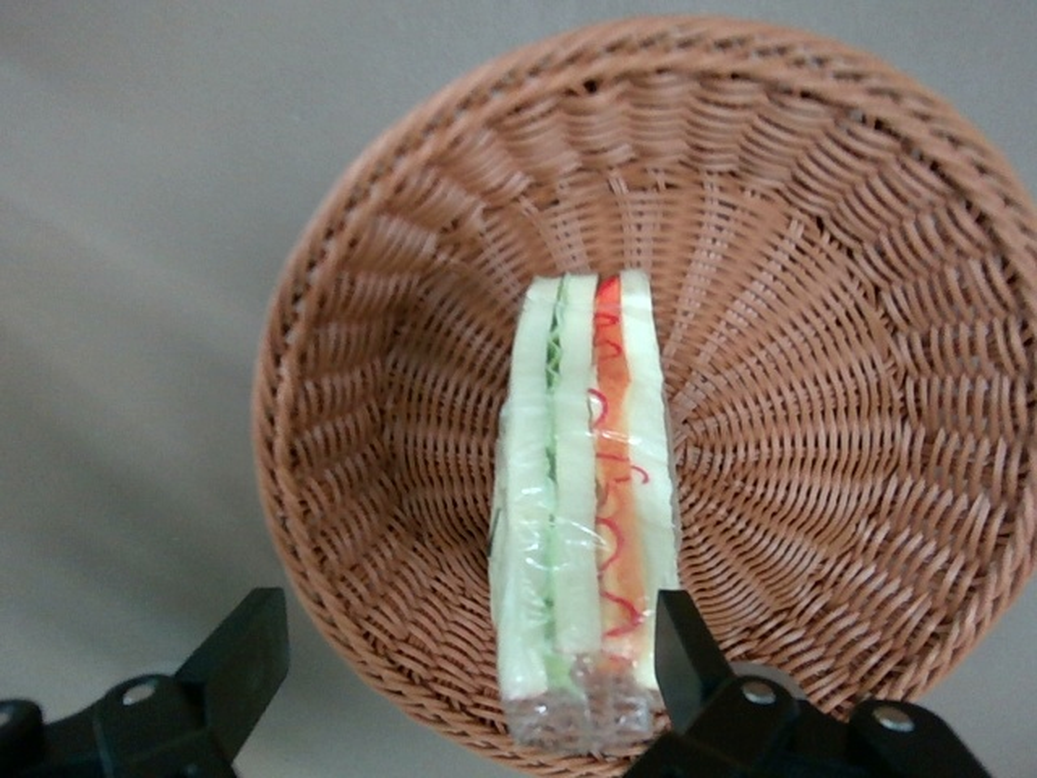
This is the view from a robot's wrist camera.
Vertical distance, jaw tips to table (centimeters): 12.6
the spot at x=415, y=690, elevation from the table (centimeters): 5.6
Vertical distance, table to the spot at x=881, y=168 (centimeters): 3.6
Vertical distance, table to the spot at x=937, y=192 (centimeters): 4.2
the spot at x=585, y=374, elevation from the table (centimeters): 6.3
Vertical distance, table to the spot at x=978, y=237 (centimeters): 4.4
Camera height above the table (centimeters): 26.6
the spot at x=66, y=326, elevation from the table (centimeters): 0.0
